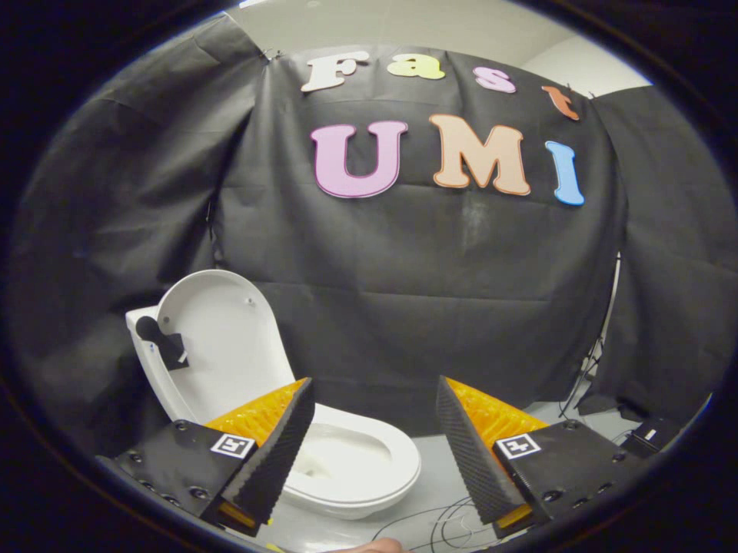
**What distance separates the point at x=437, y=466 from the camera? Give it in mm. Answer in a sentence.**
The distance from the camera to the point at x=437, y=466 is 610 mm.

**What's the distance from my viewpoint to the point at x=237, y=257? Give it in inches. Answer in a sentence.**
Seen from the camera, the point at x=237, y=257 lies at a depth of 30.6 in.

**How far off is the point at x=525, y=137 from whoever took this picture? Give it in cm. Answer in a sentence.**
The distance from the camera to the point at x=525, y=137 is 61.3 cm.

